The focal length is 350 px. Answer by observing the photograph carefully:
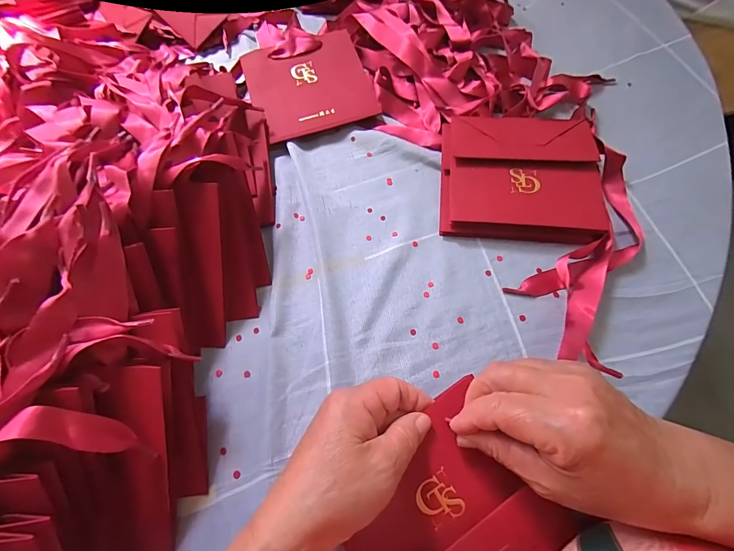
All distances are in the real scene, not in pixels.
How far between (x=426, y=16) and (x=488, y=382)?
0.46m

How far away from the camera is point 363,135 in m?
0.40

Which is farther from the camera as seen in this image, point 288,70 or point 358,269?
point 288,70

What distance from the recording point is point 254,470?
263mm

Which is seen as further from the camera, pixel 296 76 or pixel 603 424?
pixel 296 76

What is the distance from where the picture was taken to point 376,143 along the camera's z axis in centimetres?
39.5

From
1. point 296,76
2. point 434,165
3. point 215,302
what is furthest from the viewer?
point 296,76

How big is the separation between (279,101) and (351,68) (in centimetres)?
10.0

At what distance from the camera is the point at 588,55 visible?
456mm

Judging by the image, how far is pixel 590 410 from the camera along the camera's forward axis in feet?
0.57

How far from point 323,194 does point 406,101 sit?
0.17 meters

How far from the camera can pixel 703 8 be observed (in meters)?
1.00

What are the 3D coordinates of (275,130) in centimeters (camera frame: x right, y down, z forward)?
(-10.4, -16.5, 39.6)

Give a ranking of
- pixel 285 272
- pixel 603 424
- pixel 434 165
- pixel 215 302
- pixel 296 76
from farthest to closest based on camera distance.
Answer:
pixel 296 76
pixel 434 165
pixel 285 272
pixel 215 302
pixel 603 424

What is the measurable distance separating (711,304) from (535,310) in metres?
0.15

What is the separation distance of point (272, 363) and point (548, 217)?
0.922ft

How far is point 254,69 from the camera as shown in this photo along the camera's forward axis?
428 mm

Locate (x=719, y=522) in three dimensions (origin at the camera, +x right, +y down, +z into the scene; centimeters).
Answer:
(17.6, 12.3, 17.4)

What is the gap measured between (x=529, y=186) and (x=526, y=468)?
247mm

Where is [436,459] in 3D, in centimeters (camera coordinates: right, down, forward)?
(4.7, 12.4, 23.5)

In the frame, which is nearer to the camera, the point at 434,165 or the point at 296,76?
the point at 434,165

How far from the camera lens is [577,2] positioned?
50.5 centimetres

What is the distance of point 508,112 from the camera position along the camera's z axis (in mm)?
396
